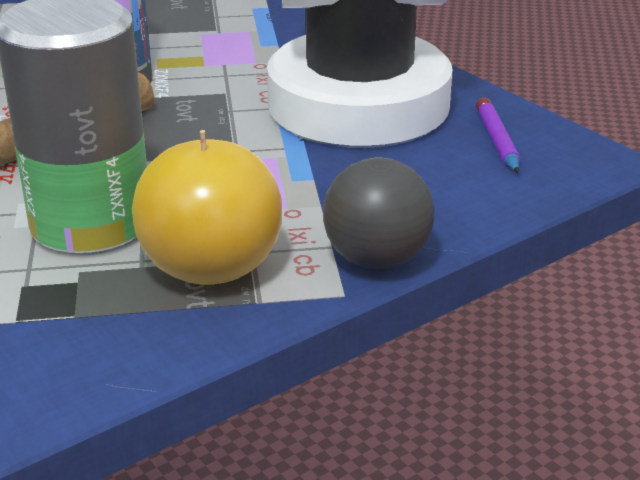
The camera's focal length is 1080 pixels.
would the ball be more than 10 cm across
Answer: No.
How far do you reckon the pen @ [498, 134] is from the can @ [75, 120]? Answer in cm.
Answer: Around 27.0 cm.
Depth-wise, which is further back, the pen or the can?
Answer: The pen.
